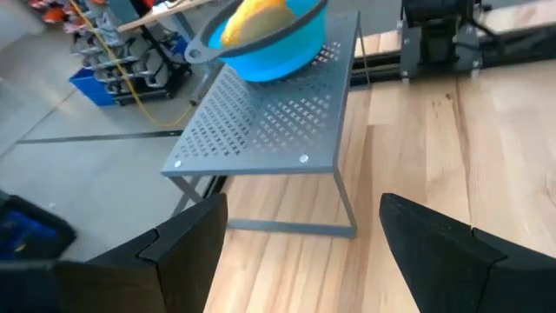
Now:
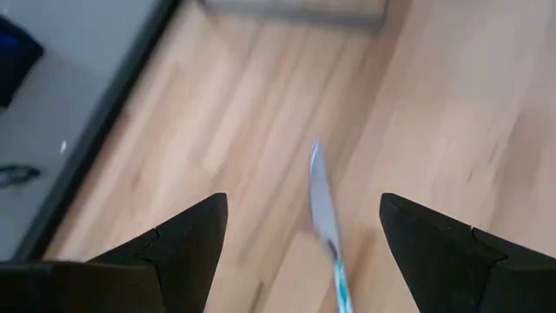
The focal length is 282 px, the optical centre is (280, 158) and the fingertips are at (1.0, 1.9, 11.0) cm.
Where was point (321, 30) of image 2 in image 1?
[313, 234]
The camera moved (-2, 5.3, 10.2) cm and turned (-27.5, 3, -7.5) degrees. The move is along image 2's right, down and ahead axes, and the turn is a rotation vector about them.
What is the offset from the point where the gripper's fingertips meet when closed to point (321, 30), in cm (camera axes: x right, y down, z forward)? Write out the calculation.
Match in image 1: (313, 234)
Lens distortion: small
With the camera's turn undone = (313, 234) rotated by (27.5, -3, 7.5) degrees = (296, 99)
Disparity in y = 99 - 30 = 69 px
Pixels from centre = 99 - 158 = -59 px
Depth = (focal length * move down - pixels from centre * move ahead) / disparity = (282 * 5.3 - (-59) * 10.2) / 69 = (1494.6 - (-601.8)) / 69 = 2096.4 / 69 = 30.4 cm
Right of the camera ≈ 4.5 cm
Down from the camera ≈ -13.9 cm
Offset = (right, down, depth) - fingertips = (4.5, -13.9, 30.4) - (1.0, 1.9, 11.0) = (3.5, -15.8, 19.4) cm
If I closed now, would that point be between the fingertips? no
